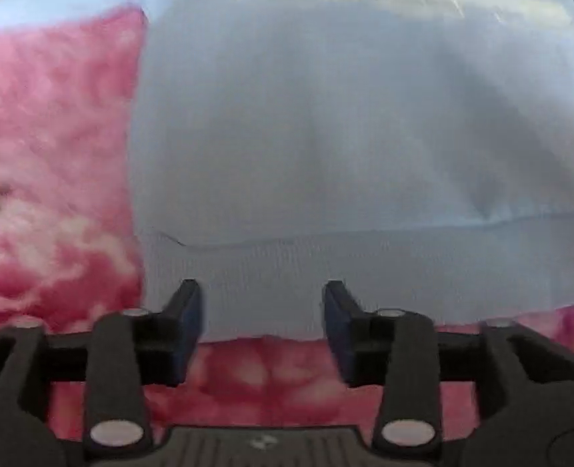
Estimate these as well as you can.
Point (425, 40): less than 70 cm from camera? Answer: yes
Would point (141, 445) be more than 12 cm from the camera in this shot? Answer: no
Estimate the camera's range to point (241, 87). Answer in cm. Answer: 30.3
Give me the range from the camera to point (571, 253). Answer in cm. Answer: 24.9
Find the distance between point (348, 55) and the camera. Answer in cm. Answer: 33.8
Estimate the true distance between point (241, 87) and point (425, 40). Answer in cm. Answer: 16.5
